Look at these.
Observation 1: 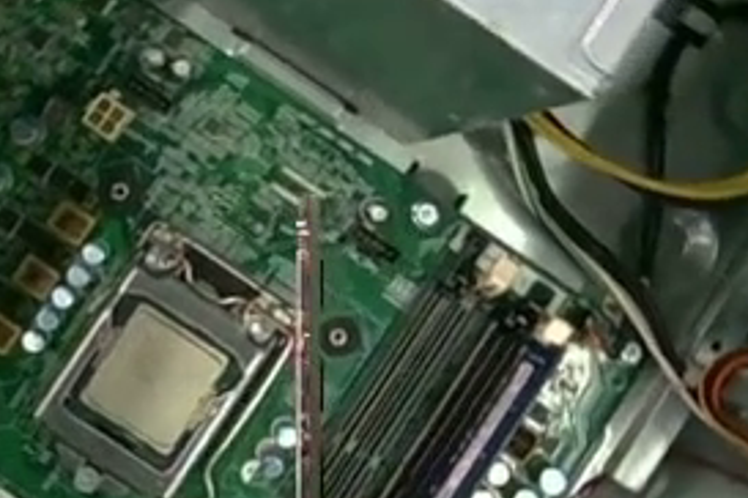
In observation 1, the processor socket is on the left.
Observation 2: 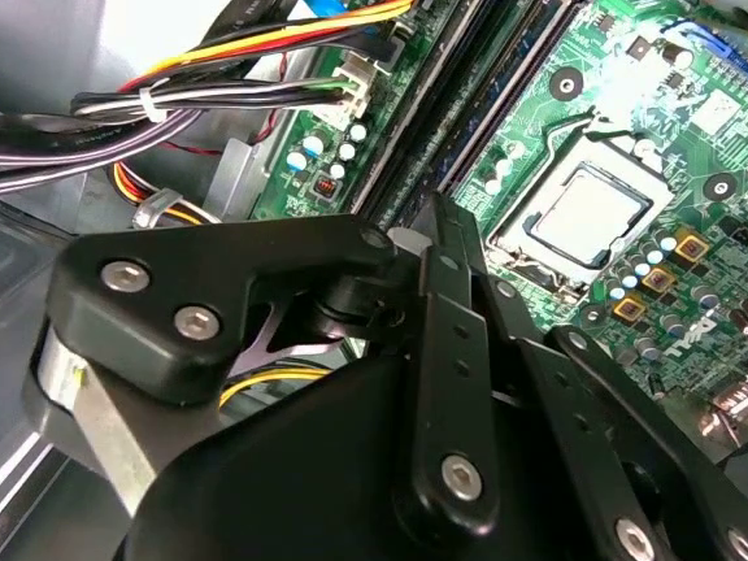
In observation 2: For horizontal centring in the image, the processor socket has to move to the left.
